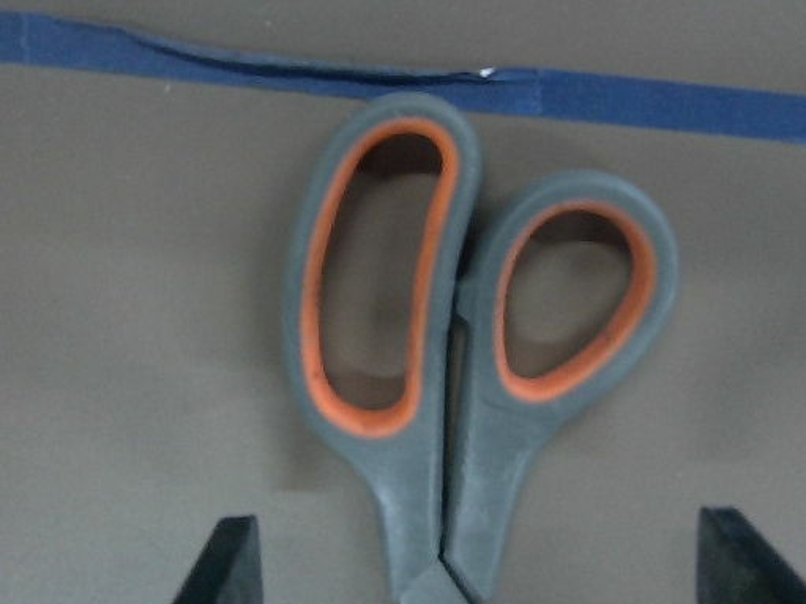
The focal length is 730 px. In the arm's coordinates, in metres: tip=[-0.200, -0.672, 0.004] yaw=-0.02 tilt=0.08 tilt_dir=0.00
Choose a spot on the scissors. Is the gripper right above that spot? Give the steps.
Scissors: at (442, 530)
Going straight down, the gripper lands at: (473, 525)
Gap right in the picture ≈ -0.007 m
Gap up in the picture ≈ -0.002 m
Picture right, in the arm's axes = (cos(yaw), sin(yaw)) = (cos(-0.02), sin(-0.02)) = (1.000, -0.020)
Picture up, in the arm's axes = (-sin(yaw), cos(yaw)) = (0.020, 1.000)
Move = gap right × picture right + gap up × picture up = -0.007 × (1.000, -0.020) + (-0.002) × (0.020, 1.000) = (-0.007, -0.002) m
New position = tip + move = (-0.200, -0.672) + (-0.007, -0.002) = (-0.207, -0.674) m
Length of the move = √((-0.007)² + (-0.002)²) = 0.007 m
Lined up (within 0.02 m)? 0.007 < 0.02, so yes
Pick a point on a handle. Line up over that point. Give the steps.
Handle: at (393, 443)
Going straight down, the gripper lands at: (473, 525)
Gap right in the picture ≈ -0.017 m
Gap up in the picture ≈ 0.021 m
Picture right, in the arm's axes = (cos(yaw), sin(yaw)) = (cos(-0.02), sin(-0.02)) = (1.000, -0.020)
Picture up, in the arm's axes = (-sin(yaw), cos(yaw)) = (0.020, 1.000)
Move = gap right × picture right + gap up × picture up = -0.017 × (1.000, -0.020) + 0.021 × (0.020, 1.000) = (-0.017, 0.021) m
New position = tip + move = (-0.200, -0.672) + (-0.017, 0.021) = (-0.217, -0.651) m
Length of the move = √((-0.017)² + 0.021²) = 0.027 m
Already lined up (within 0.02 m)? 0.027 ≥ 0.02, so no
